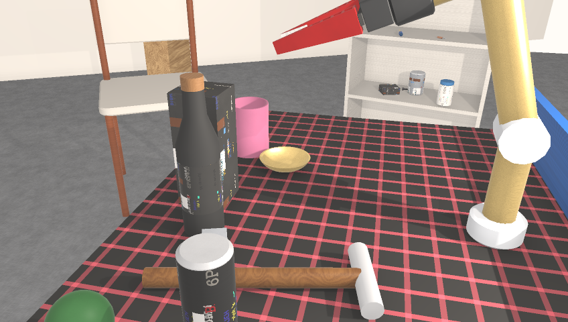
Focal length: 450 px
camera to the bottle at [198, 160] distance pls
(in centimeters) Answer in JSON.
Answer:
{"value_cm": 59.1}
Quick one: depth of the hammer at [298, 279], in centimeters? Answer in JSON.
Answer:
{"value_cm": 54.0}
checking depth order, the mug at [252, 126] or the surface at [210, 279] nearer the camera? Answer in JSON.
Answer:
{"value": "surface at [210, 279]"}
Let me know the depth of the surface at [250, 171]. (in centimeters) Answer in JSON.
Answer:
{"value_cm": 83.4}
